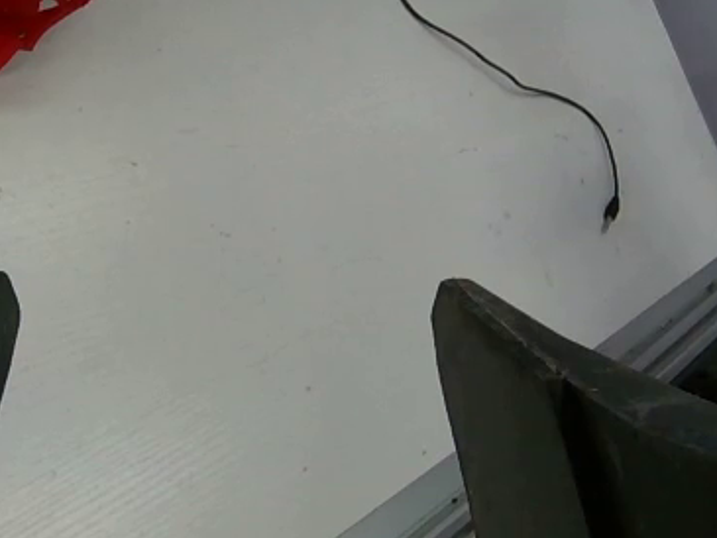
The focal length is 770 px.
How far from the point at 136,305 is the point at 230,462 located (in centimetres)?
8.3

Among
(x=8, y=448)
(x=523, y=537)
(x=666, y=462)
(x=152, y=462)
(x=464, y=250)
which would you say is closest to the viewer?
(x=666, y=462)

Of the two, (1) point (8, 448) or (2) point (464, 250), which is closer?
(1) point (8, 448)

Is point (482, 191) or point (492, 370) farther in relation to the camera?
point (482, 191)

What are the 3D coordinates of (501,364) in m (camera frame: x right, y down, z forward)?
(0.020, 0.013, 0.113)

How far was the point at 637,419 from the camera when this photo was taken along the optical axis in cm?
8.4

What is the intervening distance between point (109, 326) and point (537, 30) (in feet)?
1.367

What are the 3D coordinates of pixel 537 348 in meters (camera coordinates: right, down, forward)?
(0.023, 0.010, 0.108)

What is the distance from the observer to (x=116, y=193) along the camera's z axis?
336mm

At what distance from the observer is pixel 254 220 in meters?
0.384

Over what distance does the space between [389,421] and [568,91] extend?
31.8 cm

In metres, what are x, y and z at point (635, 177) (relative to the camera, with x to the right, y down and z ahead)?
(0.216, -0.073, 0.639)

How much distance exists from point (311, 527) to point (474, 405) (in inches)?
10.55

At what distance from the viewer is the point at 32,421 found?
0.962 feet

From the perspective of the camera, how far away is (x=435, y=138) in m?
0.489

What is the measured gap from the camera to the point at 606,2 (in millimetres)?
676

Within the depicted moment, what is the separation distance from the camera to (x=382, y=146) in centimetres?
45.6

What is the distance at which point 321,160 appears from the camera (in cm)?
42.2

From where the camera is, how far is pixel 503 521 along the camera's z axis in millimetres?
115

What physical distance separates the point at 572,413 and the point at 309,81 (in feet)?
1.187

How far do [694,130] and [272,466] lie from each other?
1.776 feet

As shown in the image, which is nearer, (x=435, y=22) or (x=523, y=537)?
(x=523, y=537)

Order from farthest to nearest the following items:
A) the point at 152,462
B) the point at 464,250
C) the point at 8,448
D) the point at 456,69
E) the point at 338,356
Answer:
the point at 456,69 > the point at 464,250 > the point at 338,356 > the point at 152,462 > the point at 8,448
